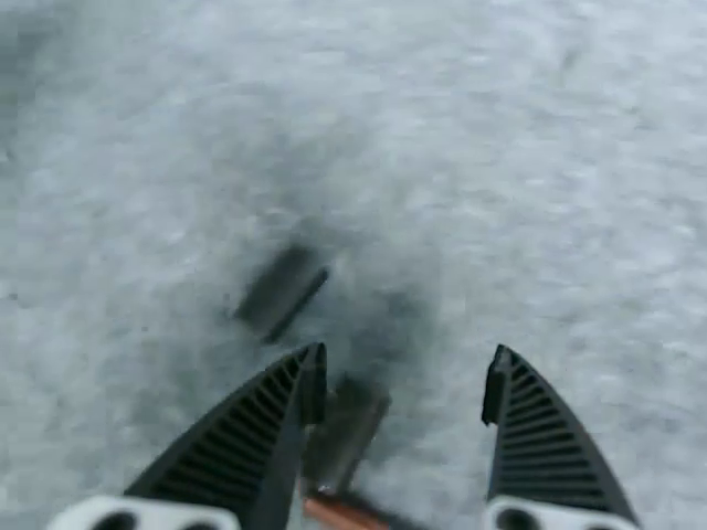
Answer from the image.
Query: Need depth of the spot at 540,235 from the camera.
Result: 17.9 centimetres.
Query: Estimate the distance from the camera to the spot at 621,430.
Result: 15.3 centimetres.
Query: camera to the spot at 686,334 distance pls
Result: 16.2 centimetres.
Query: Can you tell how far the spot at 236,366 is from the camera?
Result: 17.2 centimetres.
